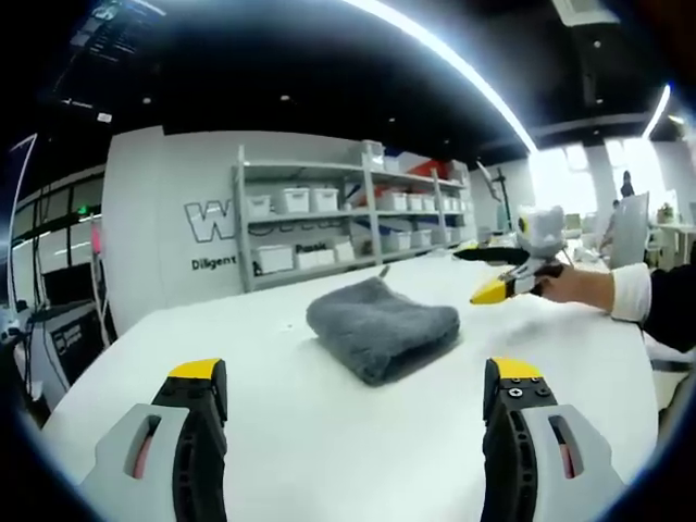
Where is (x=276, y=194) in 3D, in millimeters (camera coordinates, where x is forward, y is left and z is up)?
(2172, 759, 670)

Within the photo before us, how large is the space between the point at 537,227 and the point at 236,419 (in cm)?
43.6

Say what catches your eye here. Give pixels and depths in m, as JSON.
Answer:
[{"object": "white table", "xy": [271, 435], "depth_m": 0.155}, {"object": "towel", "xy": [380, 326], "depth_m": 0.274}]

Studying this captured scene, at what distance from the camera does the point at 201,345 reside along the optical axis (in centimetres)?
37.3

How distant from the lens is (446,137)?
12.046 feet

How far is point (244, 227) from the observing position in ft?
6.134

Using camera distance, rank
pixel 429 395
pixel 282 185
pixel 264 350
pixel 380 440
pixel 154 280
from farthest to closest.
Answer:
pixel 282 185 → pixel 154 280 → pixel 264 350 → pixel 429 395 → pixel 380 440

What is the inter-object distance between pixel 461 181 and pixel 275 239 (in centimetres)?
399.8

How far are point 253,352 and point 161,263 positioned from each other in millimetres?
2387

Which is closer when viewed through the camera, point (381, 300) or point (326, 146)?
point (381, 300)

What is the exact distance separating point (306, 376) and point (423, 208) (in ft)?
11.531

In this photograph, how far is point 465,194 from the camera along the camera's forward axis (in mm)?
4661

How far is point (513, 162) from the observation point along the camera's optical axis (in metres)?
4.217

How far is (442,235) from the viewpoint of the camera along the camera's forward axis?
3.600 meters

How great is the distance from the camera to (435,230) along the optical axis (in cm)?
378.3

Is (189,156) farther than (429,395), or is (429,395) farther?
(189,156)

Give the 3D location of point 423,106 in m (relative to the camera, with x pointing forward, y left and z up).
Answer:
(2.720, -1.043, 2.268)

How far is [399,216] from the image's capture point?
3.868 meters
